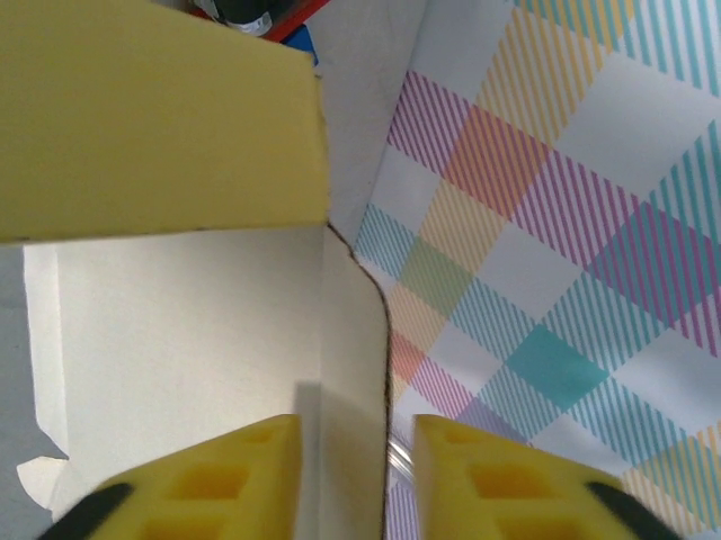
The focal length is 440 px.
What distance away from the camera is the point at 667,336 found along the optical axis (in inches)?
15.94

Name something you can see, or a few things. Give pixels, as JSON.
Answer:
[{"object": "box", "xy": [170, 338]}]

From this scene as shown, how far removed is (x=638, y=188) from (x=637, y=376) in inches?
7.80

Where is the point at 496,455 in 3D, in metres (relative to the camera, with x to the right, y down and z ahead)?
(0.023, 0.030, 0.073)

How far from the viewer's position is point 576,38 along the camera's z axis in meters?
0.347

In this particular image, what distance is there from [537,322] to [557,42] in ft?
0.925

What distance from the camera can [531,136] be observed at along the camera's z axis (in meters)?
0.404

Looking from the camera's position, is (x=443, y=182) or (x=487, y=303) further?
(x=487, y=303)

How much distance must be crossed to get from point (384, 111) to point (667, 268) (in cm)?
30.4

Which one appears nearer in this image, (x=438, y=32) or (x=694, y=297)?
(x=694, y=297)

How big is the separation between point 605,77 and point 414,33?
0.174 metres

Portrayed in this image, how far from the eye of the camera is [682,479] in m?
0.462

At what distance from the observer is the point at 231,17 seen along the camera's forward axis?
201 mm

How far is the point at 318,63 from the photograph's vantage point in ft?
1.117

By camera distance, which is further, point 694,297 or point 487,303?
point 487,303

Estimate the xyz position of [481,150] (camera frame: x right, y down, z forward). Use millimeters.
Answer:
(128, -122, 443)

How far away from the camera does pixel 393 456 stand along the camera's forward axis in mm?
795

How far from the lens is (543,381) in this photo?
0.527 meters
